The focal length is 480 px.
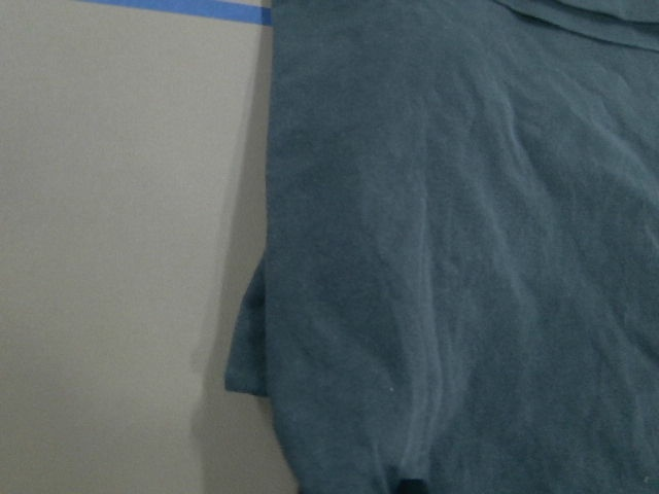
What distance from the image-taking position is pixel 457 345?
0.18 metres

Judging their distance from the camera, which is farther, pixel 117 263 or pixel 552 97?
pixel 552 97

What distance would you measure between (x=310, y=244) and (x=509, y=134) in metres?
0.11

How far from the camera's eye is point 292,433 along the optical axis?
5.82 inches

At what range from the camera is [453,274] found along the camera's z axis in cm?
18.8

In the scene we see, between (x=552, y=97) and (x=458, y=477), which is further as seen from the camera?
(x=552, y=97)

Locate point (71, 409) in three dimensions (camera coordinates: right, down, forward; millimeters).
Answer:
(-84, 52, 154)

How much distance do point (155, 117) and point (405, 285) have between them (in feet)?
0.39

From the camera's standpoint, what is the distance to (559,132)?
0.747 ft

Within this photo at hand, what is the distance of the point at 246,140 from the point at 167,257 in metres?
0.06

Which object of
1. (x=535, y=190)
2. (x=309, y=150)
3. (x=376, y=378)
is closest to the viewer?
(x=376, y=378)

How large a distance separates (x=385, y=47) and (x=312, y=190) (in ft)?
0.25

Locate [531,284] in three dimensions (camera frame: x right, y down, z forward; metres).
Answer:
(0.085, 0.015, 0.202)

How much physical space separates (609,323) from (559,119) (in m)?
0.10

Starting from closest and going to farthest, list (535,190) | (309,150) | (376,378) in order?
(376,378)
(309,150)
(535,190)

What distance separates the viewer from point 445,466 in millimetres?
171

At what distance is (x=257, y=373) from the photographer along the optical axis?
6.44 inches

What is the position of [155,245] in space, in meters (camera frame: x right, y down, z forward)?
(-0.064, -0.002, 0.176)

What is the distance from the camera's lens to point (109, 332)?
6.45 inches

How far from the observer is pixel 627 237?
0.718ft

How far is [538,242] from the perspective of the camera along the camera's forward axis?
20.9 centimetres

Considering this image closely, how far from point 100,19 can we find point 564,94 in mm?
216

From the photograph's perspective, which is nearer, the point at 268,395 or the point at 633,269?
the point at 268,395
